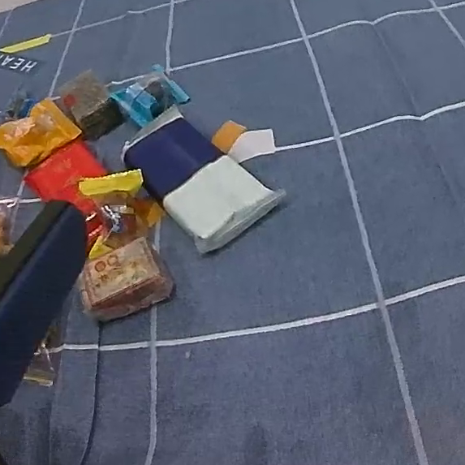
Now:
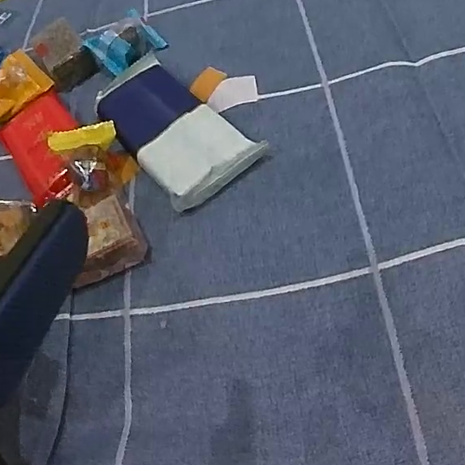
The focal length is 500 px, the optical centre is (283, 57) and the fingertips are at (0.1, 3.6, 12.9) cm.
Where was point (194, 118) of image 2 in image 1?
[216, 167]
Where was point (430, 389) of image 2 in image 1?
[432, 414]
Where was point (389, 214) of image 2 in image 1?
[395, 256]
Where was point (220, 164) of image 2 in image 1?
[240, 210]
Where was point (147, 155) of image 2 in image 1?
[172, 201]
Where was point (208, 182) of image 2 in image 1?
[229, 226]
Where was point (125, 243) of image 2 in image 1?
[152, 281]
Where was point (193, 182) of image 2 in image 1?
[216, 227]
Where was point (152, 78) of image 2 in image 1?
[176, 130]
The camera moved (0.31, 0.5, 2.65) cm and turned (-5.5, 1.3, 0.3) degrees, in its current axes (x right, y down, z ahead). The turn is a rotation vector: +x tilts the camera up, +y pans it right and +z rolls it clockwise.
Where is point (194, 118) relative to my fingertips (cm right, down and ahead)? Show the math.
In image 1: (216, 167)
Lens distortion: small
Corrected for the turn = (216, 167) rotated by (5.5, -1.3, -0.3) degrees = (206, 118)
Disparity in x = 206 - 194 = 12 px
Pixels from centre = 206 - 283 = -77 px
Depth = (focal length * move right - pixels from centre * move ahead) / disparity = (500 * 0.31 - (-77) * 2.65) / 12 = (155 - (-204.05)) / 12 = 359.05 / 12 = 29.9 cm
Right of the camera = (x - centre x) * depth / focal length = (194 - 283) * 29.9 / 500 = -5.3 cm
Down from the camera = (y - centre y) * depth / focal length = (118 - 57) * 29.9 / 500 = 3.6 cm
From the fingertips = (right, down, depth) - fingertips = (-5.3, 3.6, 29.9) - (0.1, 3.6, 12.9) = (-5.4, 0.0, 17.0) cm
Between the fingers? no
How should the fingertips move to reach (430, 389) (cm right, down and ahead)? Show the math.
In image 1: (432, 414)
Lens distortion: too large to triangulate
Depth by eye: about 17.0 cm
Right of the camera: about 6.2 cm
Down from the camera: about 14.0 cm
From the fingertips = (right, down, depth) - fingertips = (6.2, 14.0, 17.0) - (0.1, 3.6, 12.9) = (6.1, 10.4, 4.1) cm
Between the fingers? no
